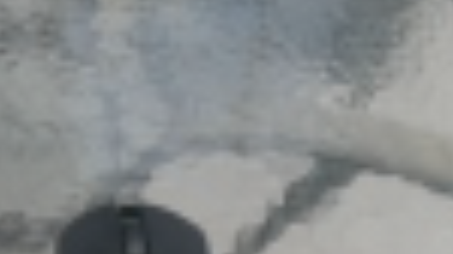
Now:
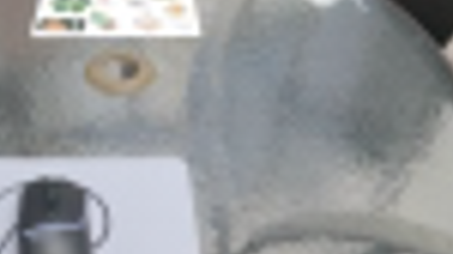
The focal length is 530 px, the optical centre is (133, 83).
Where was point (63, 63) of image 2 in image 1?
out of view
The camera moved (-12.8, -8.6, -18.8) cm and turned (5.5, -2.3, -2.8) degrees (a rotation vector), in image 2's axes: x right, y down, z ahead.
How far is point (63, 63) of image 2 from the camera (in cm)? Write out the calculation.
In image 1: out of view, so can't triangulate
Depth by eye ≈ 62.5 cm
